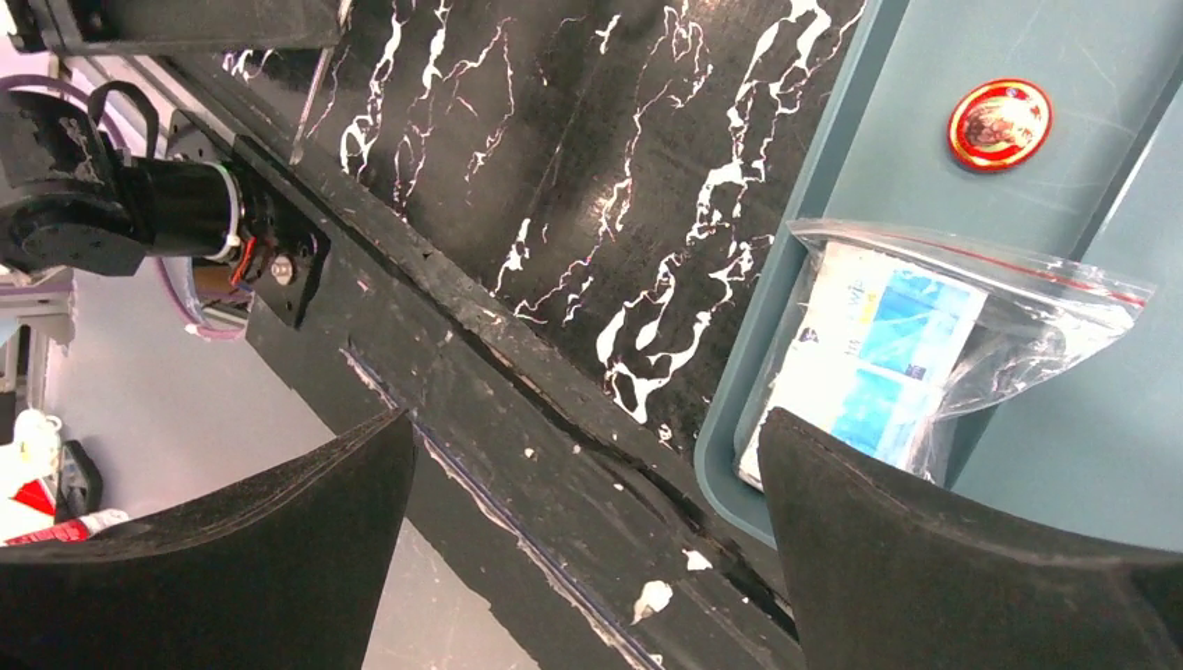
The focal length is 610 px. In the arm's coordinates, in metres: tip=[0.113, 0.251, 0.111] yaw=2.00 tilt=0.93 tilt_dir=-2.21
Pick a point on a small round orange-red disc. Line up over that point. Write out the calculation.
Small round orange-red disc: at (999, 122)
Spot straight below the gripper: (726, 368)
Error right in the image ≈ 0.085 m
Error up in the image ≈ 0.080 m
Image right, in the arm's axes = (cos(yaw), sin(yaw)) = (cos(2.00), sin(2.00)) = (-0.416, 0.909)
Image up, in the arm's axes = (-sin(yaw), cos(yaw)) = (-0.909, -0.416)
Move = error right × image right + error up × image up = 0.085 × (-0.416, 0.909) + 0.080 × (-0.909, -0.416) = (-0.108, 0.044) m
Goal = tip + move = (0.113, 0.251) + (-0.108, 0.044) = (0.005, 0.295) m
Length of the move = √((-0.108)² + 0.044²) = 0.117 m
Lined up before moving (within 0.02 m)? 0.117 ≥ 0.02, so no
